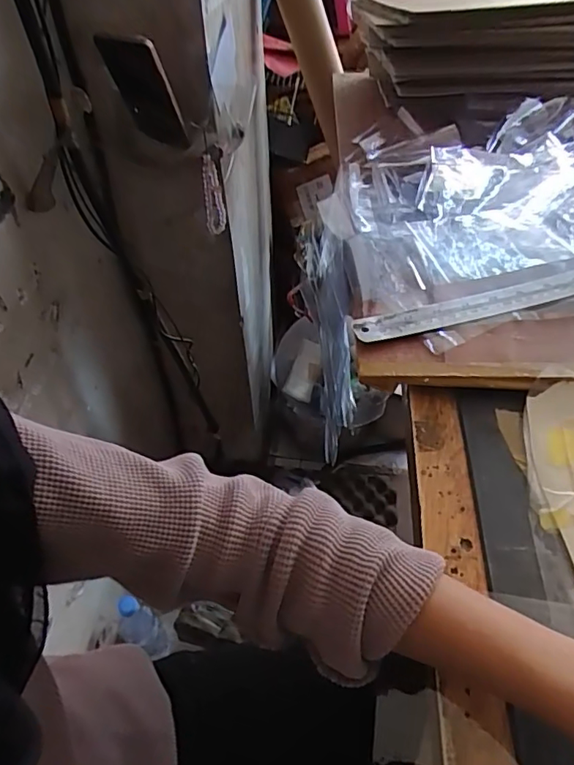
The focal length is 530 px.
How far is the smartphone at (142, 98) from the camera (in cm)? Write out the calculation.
Opposite edges: (120, 37), (176, 148)
True size across the line of sight ≈ 16.1 cm
Apparent size = √((176 − 120)² + (148 − 37)²) = 124 px
Depth = focal length × true size ÷ apparent size = 530 × 16.1 ÷ 124 = 68.8 cm
